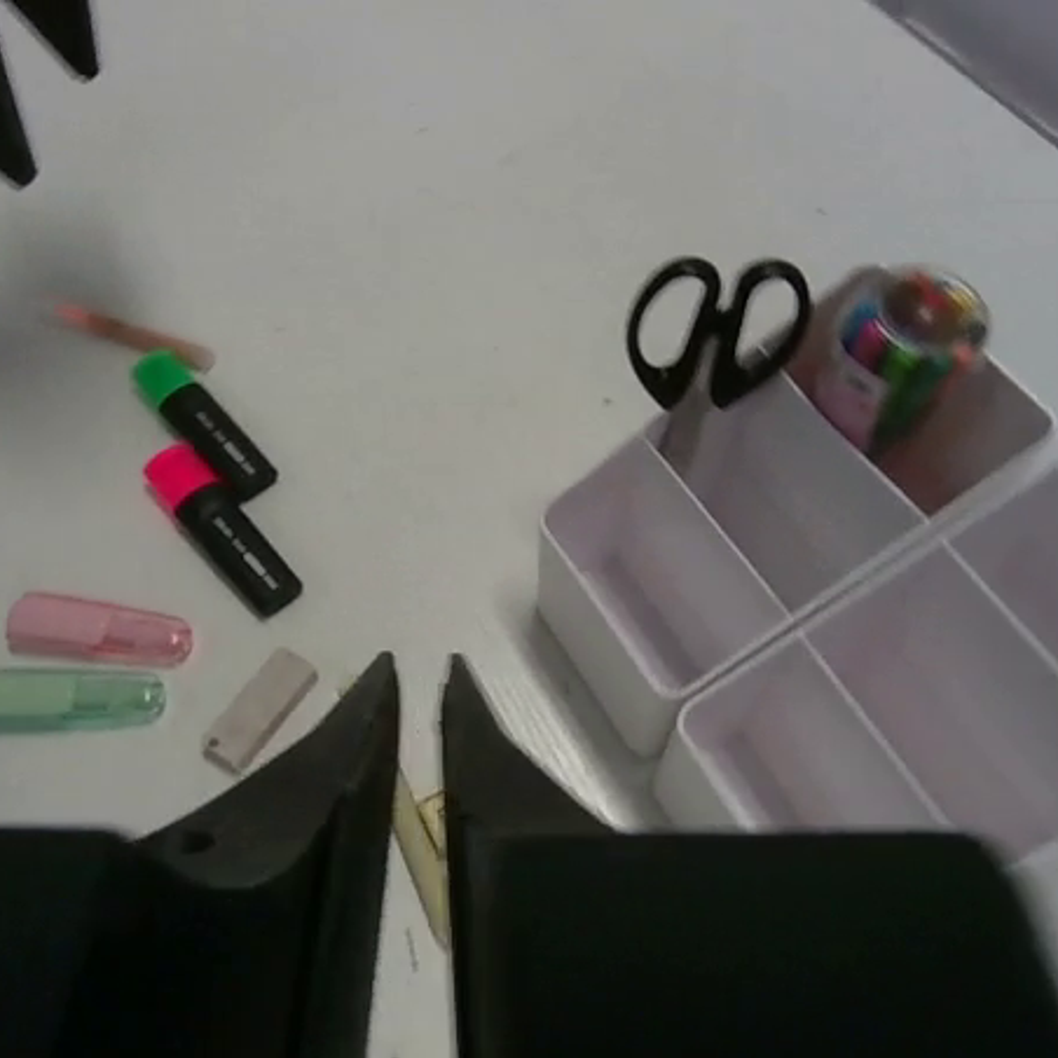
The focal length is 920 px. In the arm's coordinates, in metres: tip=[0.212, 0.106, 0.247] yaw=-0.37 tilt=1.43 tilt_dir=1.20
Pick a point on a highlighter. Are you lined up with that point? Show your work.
Highlighter: at (188, 490)
Spot straight below the gripper: (454, 936)
Offset right in the picture ~ -0.129 m
Offset up in the picture ~ 0.200 m
Picture right, in the arm's axes = (cos(yaw), sin(yaw)) = (cos(-0.37), sin(-0.37)) = (0.932, -0.362)
Picture up, in the arm's axes = (-sin(yaw), cos(yaw)) = (0.362, 0.932)
Move = offset right * picture right + offset up * picture up = -0.129 * (0.932, -0.362) + 0.200 * (0.362, 0.932) = (-0.048, 0.233) m
New position = tip + move = (0.212, 0.106) + (-0.048, 0.233) = (0.164, 0.339) m
Distance to move = sqrt((-0.048)**2 + 0.233**2) = 0.238 m
Lined up (within 0.02 m)? 0.238 >= 0.02, so no
